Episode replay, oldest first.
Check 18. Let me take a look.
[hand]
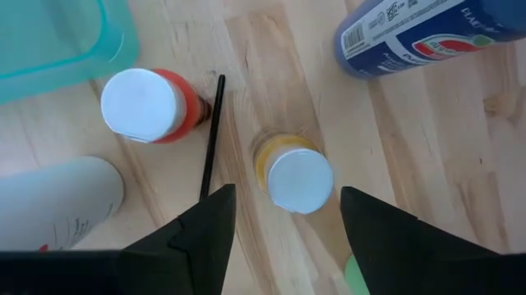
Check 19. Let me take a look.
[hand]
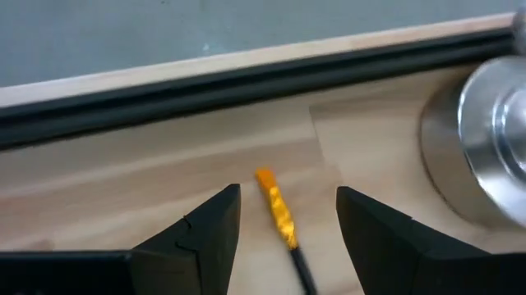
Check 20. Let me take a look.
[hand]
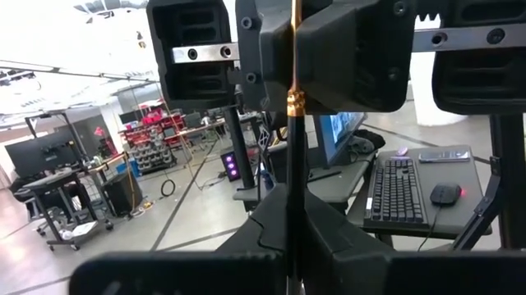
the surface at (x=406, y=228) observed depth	68 cm.
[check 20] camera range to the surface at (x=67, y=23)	330 cm.
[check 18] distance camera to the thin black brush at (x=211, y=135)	20 cm.
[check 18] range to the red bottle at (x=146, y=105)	10 cm.
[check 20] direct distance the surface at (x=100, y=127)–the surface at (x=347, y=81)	560 cm.
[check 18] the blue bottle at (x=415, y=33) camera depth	11 cm.
